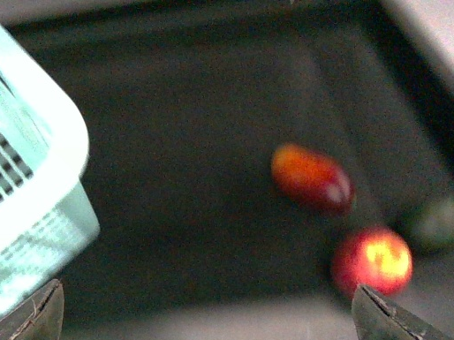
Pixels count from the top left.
Input: Work out how far the gripper fingertips are from the oblong orange-red fruit @ (311, 177). Roughly is fine.
Output: 385 mm.
Input: Straight-line distance, gripper fingertips to the red apple @ (373, 259)? Roughly is fine.
Output: 334 mm.
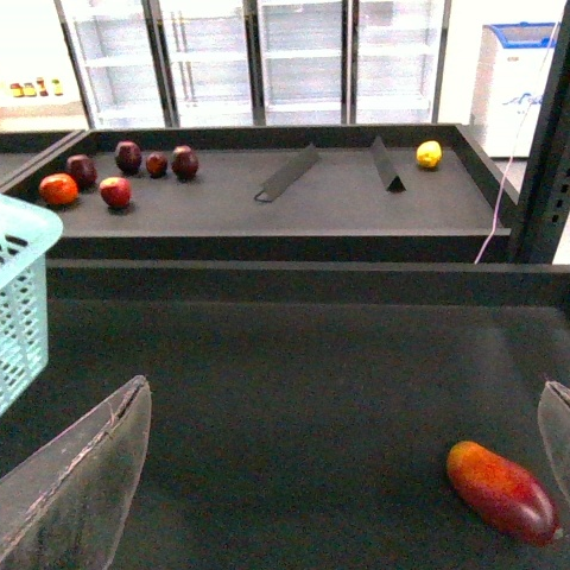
Input: Work out how far the gripper fingertips are from the oblong orange-red fruit @ (501, 489). Roughly is fine.
Output: 449 mm.
